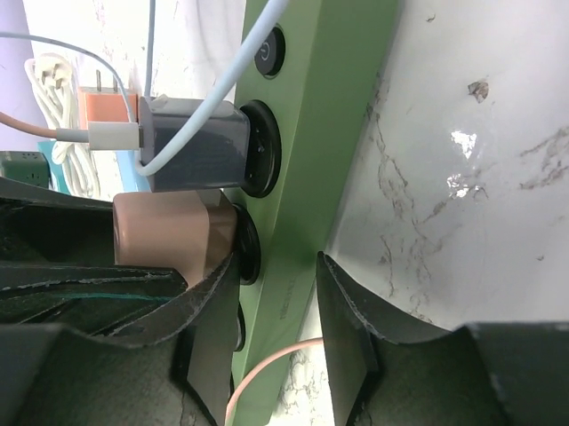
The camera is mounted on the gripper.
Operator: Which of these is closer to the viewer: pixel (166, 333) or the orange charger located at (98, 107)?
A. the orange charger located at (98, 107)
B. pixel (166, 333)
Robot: B.
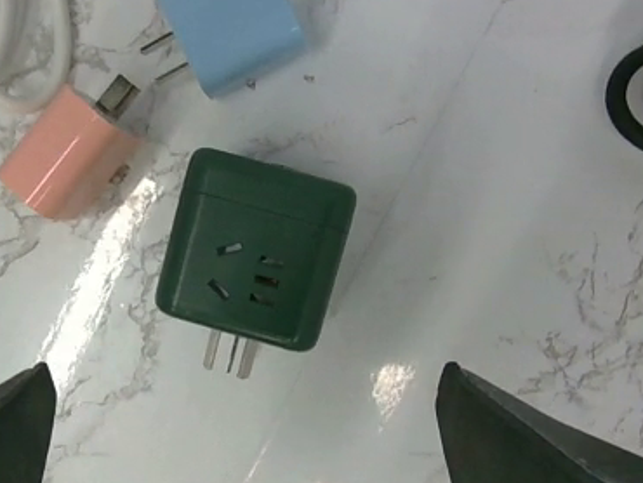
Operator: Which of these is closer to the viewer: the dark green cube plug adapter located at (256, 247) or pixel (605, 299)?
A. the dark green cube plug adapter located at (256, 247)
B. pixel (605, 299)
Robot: A.
